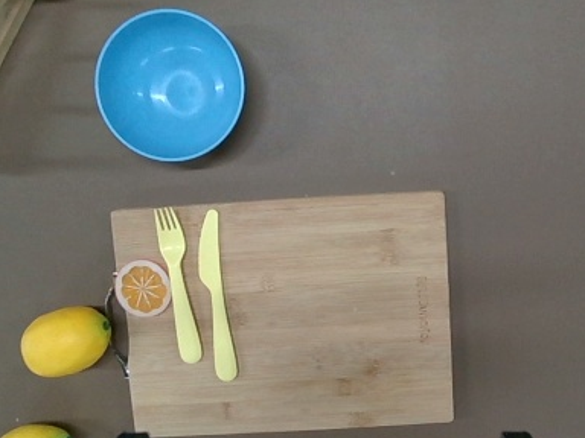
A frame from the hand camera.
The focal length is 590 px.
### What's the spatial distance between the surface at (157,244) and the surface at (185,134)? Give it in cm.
That's roughly 11.1 cm.

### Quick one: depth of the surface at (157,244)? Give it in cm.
It's about 59.8 cm away.

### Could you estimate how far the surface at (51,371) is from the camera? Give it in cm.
That's 58.5 cm.

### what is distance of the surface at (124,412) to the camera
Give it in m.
0.635 m or so.

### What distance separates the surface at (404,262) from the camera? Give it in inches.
Looks like 22.6 in.

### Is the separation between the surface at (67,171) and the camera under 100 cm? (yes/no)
yes

